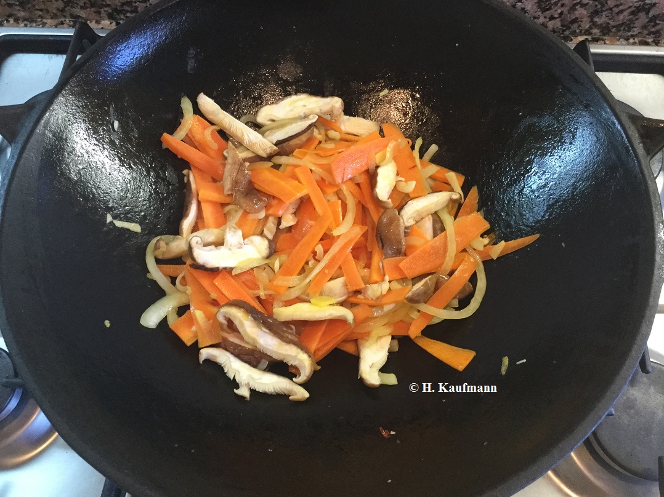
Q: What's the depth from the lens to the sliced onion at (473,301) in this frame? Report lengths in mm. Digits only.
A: 300
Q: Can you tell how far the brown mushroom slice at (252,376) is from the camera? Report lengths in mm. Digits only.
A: 277
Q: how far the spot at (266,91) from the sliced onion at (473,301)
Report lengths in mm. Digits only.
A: 173
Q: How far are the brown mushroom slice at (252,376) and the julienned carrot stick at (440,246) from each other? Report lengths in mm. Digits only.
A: 121
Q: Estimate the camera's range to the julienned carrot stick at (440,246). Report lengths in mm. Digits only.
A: 303
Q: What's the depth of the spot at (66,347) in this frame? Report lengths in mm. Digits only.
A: 254
